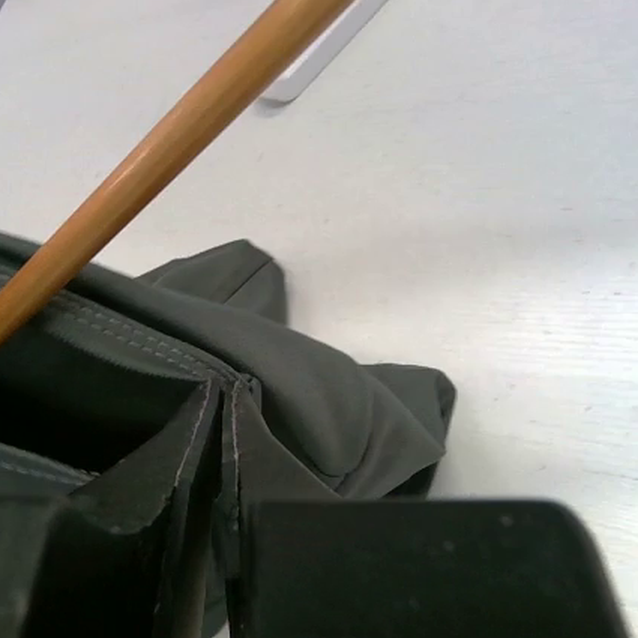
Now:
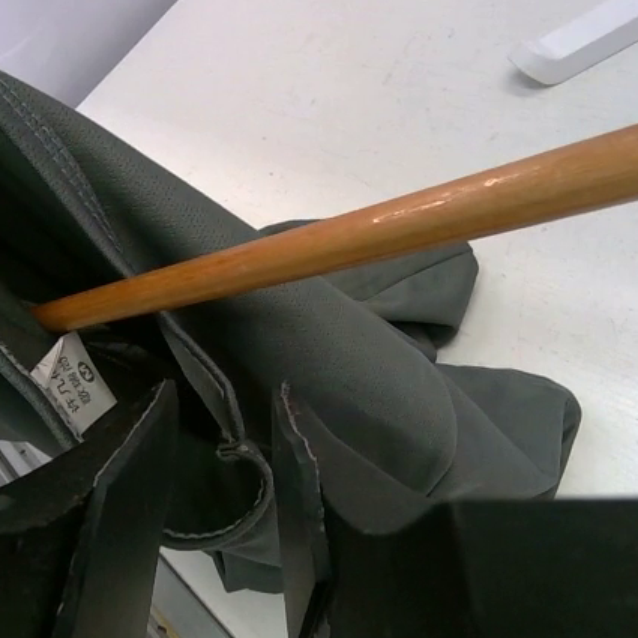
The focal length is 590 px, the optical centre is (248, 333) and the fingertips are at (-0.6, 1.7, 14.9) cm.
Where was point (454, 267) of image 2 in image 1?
[262, 280]
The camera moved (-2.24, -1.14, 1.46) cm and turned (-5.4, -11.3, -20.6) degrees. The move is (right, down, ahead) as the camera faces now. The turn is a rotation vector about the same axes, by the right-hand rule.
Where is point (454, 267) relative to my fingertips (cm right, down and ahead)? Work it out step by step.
Match in image 1: (262, 280)
Lens distortion: small
Corrected for the turn = (262, 280) rotated by (5.4, 11.3, 20.6) degrees = (408, 252)
Parallax in x = 408 - 454 = -46 px
Pixels from centre = 408 - 248 = 160 px
Depth = (focal length * move right - pixels from centre * move ahead) / parallax = (590 * (-2.24) - 160 * 1.46) / (-46) = (-1321.6 - 233.6) / (-46) = -1555.2 / (-46) = 33.8 cm
Right of the camera = (x - centre x) * depth / focal length = (454 - 248) * 33.8 / 590 = 11.8 cm
Down from the camera = (y - centre y) * depth / focal length = (267 - 333) * 33.8 / 590 = -3.8 cm
Offset = (right, down, depth) - fingertips = (11.8, -3.8, 33.8) - (-0.6, 1.7, 14.9) = (12.4, -5.5, 18.9) cm
Is that point where the fingertips would close? no
